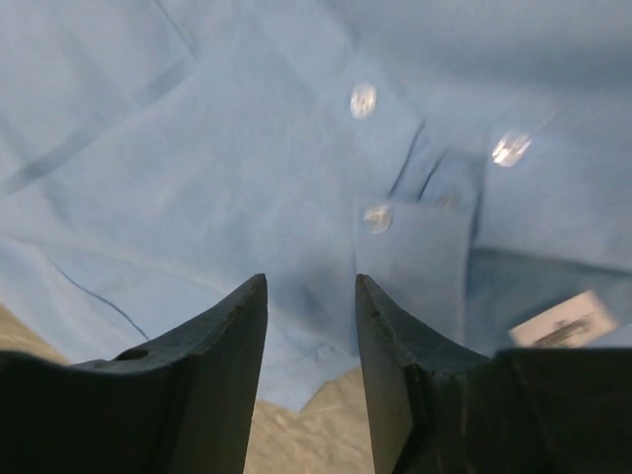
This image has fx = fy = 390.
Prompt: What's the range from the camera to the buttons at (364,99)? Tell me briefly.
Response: That's 18.5 centimeters.

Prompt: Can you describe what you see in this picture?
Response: A crumpled light blue garment with shiny buttons and a pale label lies on a tan surface, with two black gripper fingers in front of it.

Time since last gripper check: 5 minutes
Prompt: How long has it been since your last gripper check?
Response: It has been 5 minutes since my last gripper check.

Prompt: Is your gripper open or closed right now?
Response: My gripper is open.

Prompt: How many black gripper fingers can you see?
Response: Two fingers.

